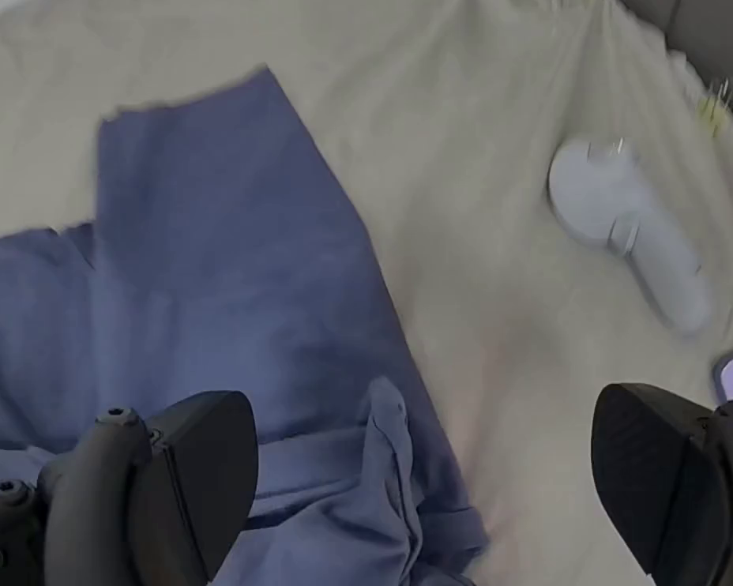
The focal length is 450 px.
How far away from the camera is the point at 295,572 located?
0.175 meters

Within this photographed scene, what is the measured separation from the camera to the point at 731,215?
8.81 inches

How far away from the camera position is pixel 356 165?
0.278 meters

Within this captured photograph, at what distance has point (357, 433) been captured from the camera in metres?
0.202

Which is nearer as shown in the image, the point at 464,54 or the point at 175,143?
the point at 175,143

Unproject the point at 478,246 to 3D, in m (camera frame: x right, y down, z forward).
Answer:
(0.062, -0.025, 0.244)

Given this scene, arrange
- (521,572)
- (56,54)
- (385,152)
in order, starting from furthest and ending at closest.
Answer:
(56,54)
(385,152)
(521,572)

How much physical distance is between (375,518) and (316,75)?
1.015ft

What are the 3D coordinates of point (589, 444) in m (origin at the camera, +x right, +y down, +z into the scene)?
(0.104, 0.078, 0.195)

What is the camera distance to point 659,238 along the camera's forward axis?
0.684 feet

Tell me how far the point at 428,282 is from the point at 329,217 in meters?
0.067

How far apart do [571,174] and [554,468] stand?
161 mm

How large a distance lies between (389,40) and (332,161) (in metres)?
0.147

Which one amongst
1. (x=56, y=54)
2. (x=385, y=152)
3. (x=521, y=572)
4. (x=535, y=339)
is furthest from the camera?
(x=56, y=54)

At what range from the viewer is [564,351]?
0.710 feet

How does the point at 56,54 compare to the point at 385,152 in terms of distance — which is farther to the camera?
the point at 56,54

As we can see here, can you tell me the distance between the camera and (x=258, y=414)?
0.692 feet

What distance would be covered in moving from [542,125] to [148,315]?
0.902 feet

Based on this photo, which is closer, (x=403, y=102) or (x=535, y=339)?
(x=535, y=339)

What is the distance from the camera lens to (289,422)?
0.209m

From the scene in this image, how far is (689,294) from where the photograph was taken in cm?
19.6

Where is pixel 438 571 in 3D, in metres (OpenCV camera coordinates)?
(0.026, 0.124, 0.176)

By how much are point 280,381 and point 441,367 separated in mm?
78
